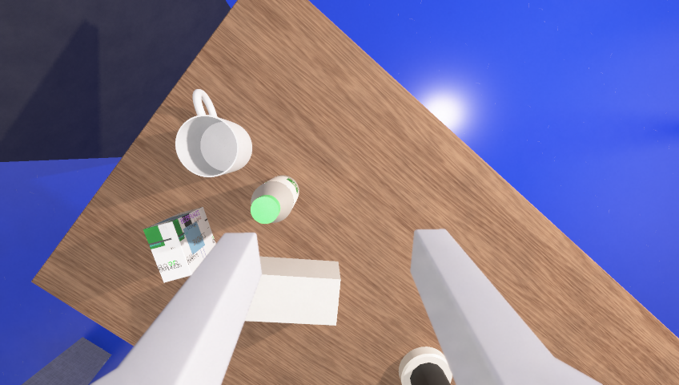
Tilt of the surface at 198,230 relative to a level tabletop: 90°
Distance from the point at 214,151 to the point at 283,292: 23.0 cm
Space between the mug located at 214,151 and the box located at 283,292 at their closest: 13.2 cm
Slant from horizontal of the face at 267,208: 0°
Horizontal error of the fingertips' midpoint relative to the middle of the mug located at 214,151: 15.4 cm
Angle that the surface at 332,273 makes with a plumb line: 0°
